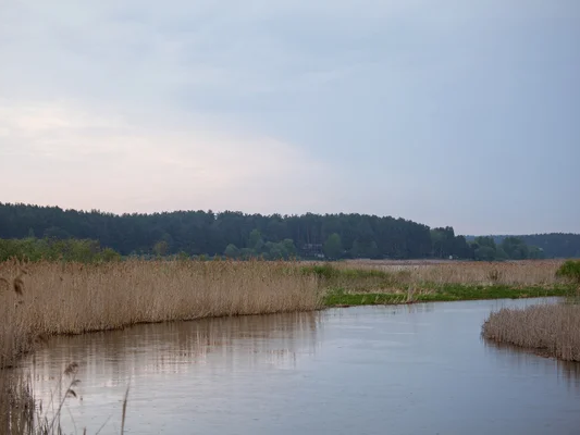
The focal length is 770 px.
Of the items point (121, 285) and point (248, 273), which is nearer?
point (121, 285)

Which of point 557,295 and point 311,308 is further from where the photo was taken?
point 557,295

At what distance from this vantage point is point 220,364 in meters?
14.4

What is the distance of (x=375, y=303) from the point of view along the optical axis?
30.5 m

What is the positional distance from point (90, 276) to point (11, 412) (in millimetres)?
13464

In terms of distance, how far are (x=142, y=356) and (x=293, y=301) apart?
11.1m

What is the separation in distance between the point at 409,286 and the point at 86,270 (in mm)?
17731

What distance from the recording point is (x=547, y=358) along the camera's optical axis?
15.3 m

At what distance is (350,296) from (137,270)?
39.7 ft

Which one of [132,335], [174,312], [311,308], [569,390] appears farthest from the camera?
[311,308]

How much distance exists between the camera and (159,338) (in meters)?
18.2

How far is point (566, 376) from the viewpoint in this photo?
13.1 m

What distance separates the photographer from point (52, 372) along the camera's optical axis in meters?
13.3

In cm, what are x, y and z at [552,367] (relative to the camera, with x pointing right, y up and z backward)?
(480, -274, -1419)

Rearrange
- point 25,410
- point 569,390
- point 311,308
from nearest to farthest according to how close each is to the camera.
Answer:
point 25,410 → point 569,390 → point 311,308

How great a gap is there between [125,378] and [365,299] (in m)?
19.5

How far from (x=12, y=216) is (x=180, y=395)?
63970 millimetres

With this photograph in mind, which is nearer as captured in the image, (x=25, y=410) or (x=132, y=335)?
(x=25, y=410)

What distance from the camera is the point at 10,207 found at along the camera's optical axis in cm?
7404

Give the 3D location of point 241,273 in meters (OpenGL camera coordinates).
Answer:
(-1.64, -1.88, -25.78)

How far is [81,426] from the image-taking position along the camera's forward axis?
9548 millimetres

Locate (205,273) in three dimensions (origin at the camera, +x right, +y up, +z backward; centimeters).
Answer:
(-280, -185, -2540)

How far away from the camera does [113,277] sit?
844 inches
